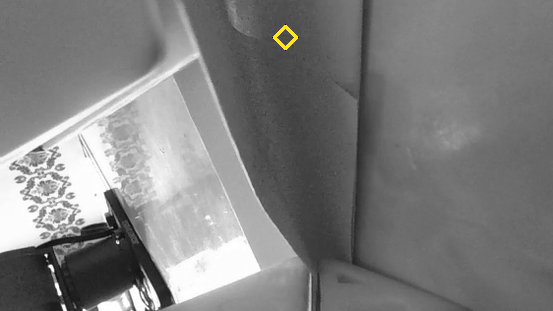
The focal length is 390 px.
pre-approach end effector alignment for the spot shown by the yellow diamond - left by 0.6 cm, then up by 5.8 cm
